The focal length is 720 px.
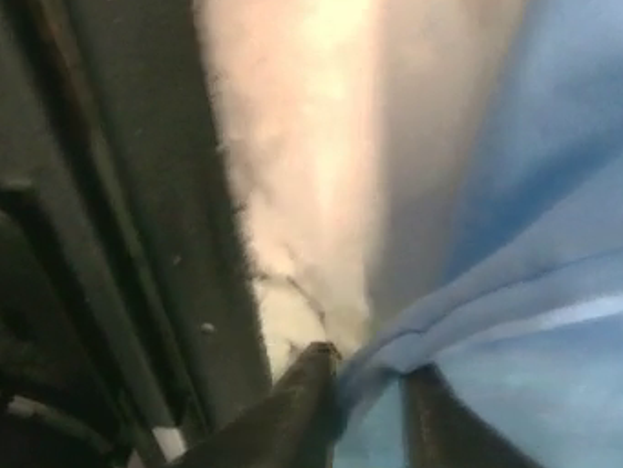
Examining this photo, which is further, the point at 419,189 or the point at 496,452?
the point at 419,189

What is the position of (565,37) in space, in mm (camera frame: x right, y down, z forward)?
(41, -32, 114)

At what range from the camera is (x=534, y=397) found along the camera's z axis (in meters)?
0.162

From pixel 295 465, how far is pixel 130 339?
0.432 feet

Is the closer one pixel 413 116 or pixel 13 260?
pixel 413 116

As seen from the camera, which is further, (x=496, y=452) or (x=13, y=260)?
(x=13, y=260)

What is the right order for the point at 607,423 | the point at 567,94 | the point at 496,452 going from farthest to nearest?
the point at 607,423 → the point at 567,94 → the point at 496,452

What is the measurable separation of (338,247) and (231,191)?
0.028 meters

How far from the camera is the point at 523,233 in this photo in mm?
137

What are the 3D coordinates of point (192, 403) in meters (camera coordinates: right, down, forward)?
(-0.038, 0.054, 0.233)

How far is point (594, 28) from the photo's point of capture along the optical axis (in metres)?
0.111

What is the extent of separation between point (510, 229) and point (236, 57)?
0.203 feet

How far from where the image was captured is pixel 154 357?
0.709 ft

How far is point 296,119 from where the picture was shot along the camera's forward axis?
0.142 meters

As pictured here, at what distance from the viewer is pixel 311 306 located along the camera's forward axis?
184 mm

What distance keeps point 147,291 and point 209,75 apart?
0.245 ft

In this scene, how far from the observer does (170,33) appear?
0.134m

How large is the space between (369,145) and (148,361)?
0.356ft

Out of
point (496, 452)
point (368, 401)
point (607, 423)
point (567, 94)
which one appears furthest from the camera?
point (607, 423)

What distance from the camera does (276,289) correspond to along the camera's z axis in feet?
0.598

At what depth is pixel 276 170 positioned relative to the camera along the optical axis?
0.153m

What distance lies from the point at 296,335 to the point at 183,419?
0.226ft

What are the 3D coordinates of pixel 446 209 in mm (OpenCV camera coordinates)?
(29, -5, 152)
